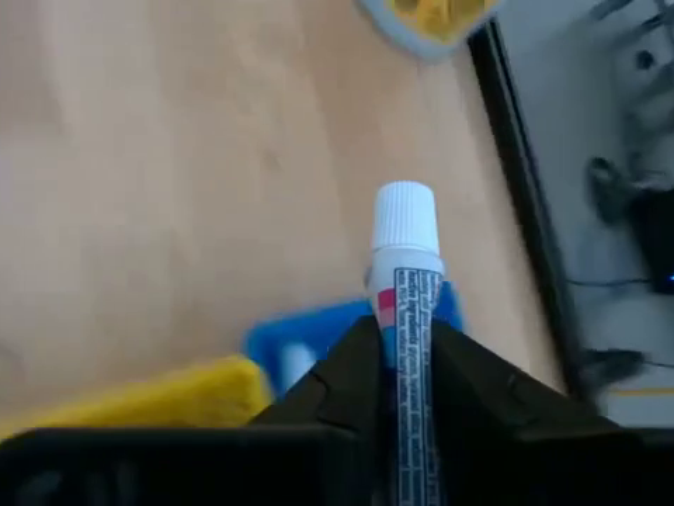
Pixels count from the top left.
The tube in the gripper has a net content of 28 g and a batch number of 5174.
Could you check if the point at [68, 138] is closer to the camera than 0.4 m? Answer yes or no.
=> Yes
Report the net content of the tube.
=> The tube has a net content of 28 g.
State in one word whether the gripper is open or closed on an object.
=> Closed
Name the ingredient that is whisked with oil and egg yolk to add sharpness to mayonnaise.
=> Vinegar or lemon juice
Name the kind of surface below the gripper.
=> A light wooden tabletop
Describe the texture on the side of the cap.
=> The cap has fine vertical ridges running around its side.
